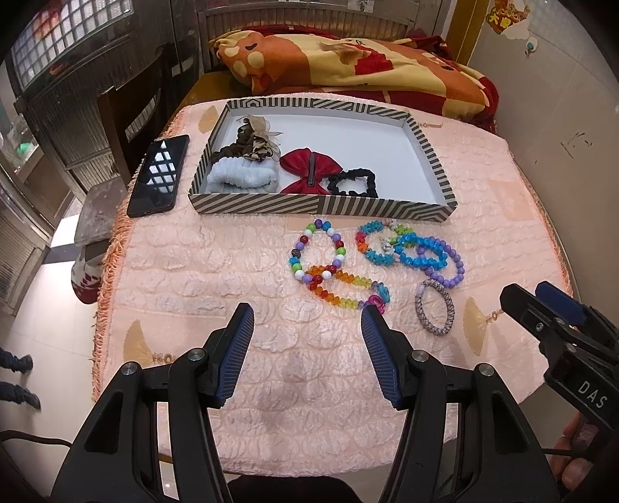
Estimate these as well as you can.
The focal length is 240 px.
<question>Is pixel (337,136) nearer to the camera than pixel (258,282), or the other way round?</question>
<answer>pixel (258,282)</answer>
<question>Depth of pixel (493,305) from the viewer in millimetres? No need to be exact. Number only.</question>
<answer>235</answer>
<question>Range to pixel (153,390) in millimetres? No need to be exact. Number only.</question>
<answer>61</answer>
